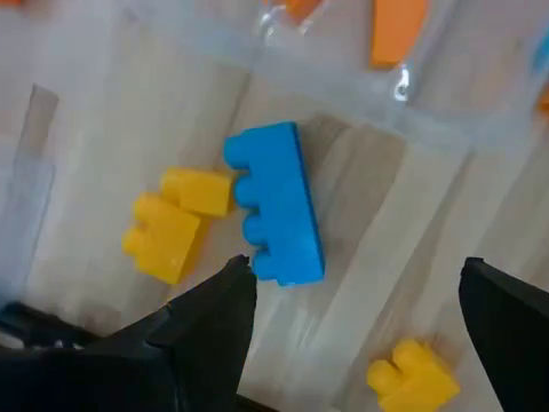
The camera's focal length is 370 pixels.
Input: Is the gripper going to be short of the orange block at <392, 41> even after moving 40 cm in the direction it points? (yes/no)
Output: no
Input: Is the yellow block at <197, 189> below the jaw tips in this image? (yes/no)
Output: no
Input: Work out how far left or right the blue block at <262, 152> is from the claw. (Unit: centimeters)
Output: 5.9 cm left
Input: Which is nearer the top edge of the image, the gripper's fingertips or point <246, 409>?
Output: the gripper's fingertips
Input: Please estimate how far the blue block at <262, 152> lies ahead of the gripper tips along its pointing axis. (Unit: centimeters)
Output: 18.1 cm
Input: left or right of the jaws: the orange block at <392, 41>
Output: right
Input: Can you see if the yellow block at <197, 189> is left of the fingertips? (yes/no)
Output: yes
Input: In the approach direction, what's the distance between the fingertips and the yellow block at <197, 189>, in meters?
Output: 0.179 m
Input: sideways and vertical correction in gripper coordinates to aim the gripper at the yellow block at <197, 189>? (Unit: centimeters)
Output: 11.1 cm left, then 2.8 cm down
